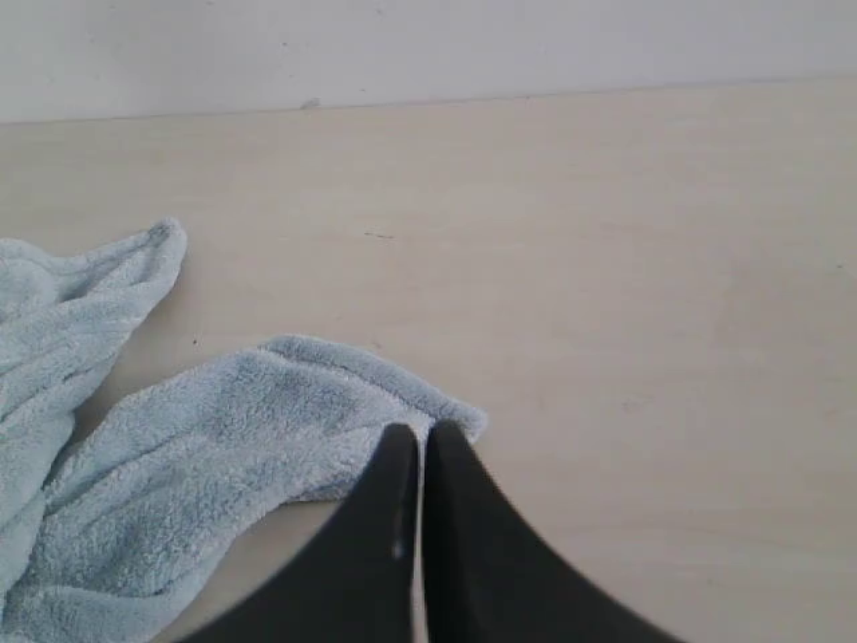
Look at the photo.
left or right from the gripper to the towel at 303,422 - left
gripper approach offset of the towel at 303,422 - 6.9 inches
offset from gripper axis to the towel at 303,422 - left 2.2 inches / down 3.8 inches
